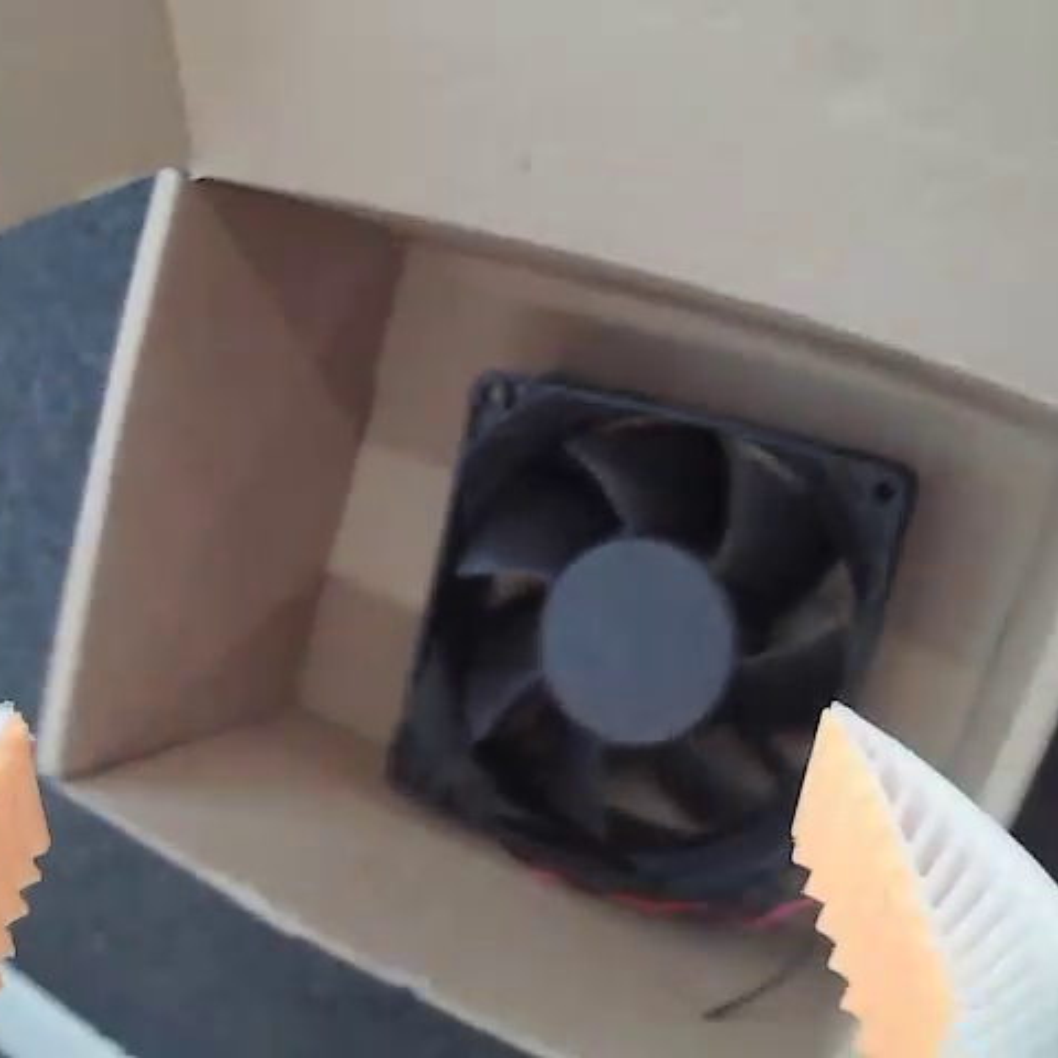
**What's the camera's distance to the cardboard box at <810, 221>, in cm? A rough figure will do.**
Maybe 15 centimeters.

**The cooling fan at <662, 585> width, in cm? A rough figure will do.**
Around 8 centimeters, I'd say.

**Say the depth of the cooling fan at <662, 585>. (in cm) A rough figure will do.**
It's 23 centimeters away.

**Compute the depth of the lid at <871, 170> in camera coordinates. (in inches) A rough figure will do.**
Estimated at 5 inches.

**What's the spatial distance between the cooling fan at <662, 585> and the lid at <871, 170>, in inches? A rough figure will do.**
Around 4 inches.

